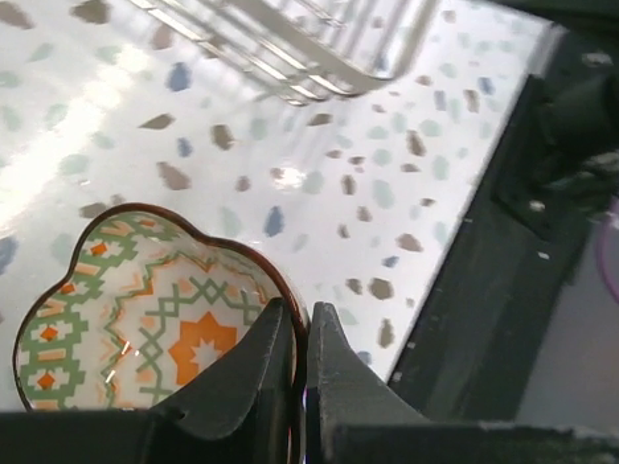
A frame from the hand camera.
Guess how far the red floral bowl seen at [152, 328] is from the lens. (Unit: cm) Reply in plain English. It's about 17.4 cm away.
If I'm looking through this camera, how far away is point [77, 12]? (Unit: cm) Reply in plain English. The camera is 28.4 cm from point [77, 12].
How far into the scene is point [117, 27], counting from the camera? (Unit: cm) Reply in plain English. Roughly 29.3 cm from the viewpoint.
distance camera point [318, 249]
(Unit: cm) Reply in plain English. Depth: 33.4 cm.
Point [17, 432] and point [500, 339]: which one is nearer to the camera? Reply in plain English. Point [17, 432] is closer to the camera.
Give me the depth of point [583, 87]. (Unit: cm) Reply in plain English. That's 39.8 cm.
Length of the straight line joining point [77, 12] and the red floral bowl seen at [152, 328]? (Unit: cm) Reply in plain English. My estimate is 20.3 cm.
